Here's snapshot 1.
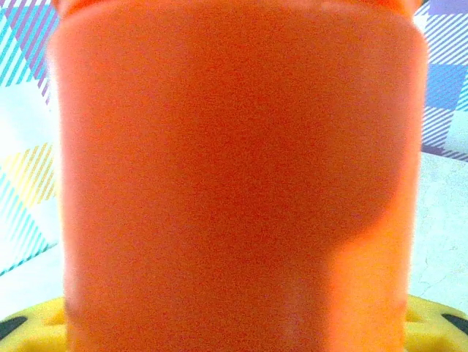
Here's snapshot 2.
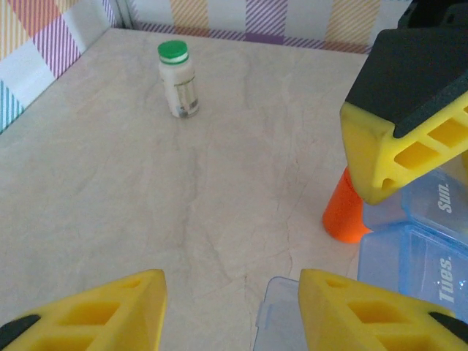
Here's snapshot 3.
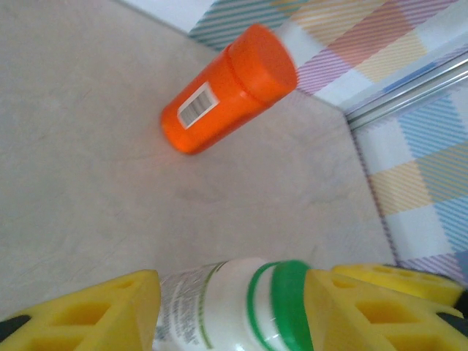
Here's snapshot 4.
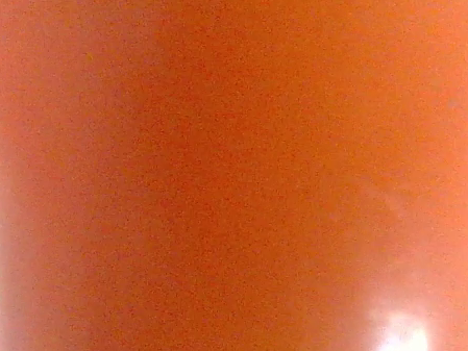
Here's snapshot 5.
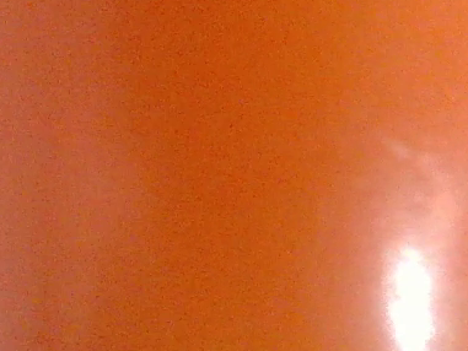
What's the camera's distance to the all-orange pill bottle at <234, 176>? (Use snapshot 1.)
Its depth is about 4.3 centimetres.

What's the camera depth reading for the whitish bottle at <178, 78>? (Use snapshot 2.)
Its depth is about 39.9 centimetres.

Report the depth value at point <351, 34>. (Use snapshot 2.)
Roughly 59.7 centimetres from the viewpoint.

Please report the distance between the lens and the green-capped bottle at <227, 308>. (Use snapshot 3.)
About 12.9 centimetres from the camera.

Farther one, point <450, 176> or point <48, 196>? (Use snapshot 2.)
Looks like point <48, 196>.

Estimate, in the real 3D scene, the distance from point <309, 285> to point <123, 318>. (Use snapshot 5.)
Estimated: 1.9 centimetres.

